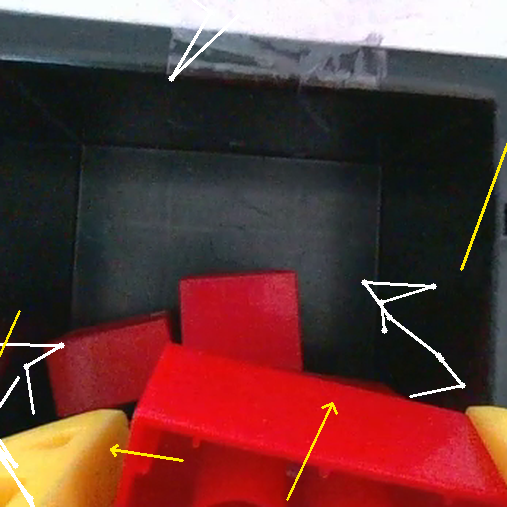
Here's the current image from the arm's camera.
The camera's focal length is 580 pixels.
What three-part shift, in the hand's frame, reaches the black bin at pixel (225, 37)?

13 mm to the left; 56 mm up; 50 mm forward

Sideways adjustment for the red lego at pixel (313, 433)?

2 mm to the right

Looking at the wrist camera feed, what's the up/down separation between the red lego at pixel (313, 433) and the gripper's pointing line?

16 mm up

